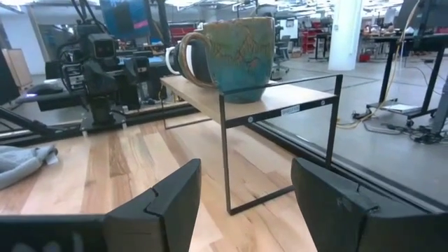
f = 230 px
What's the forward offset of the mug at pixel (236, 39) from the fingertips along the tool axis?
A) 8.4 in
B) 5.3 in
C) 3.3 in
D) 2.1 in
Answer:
A)
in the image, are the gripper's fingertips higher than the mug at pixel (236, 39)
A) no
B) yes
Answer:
A)
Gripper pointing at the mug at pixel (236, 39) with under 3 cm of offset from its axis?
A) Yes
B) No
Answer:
B)
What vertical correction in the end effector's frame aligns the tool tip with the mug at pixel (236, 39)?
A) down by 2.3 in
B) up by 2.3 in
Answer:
B)
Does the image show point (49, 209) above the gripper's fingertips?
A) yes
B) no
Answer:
B)
